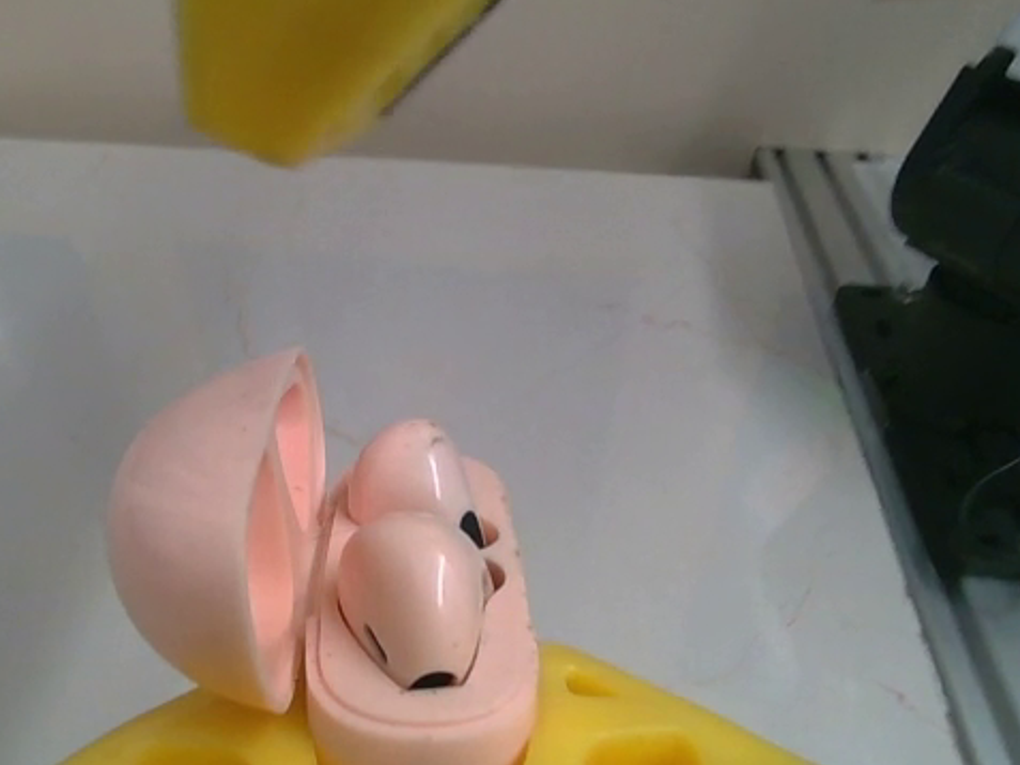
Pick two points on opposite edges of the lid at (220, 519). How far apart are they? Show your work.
Real size ≈ 2.0 cm
Edges: (112, 504), (317, 534)
Size in pixels = sqrt((317 - 112)^2 + (534 - 504)^2) = 207 px
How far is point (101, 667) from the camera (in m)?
0.292
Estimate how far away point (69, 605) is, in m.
0.314
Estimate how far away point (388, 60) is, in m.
0.113
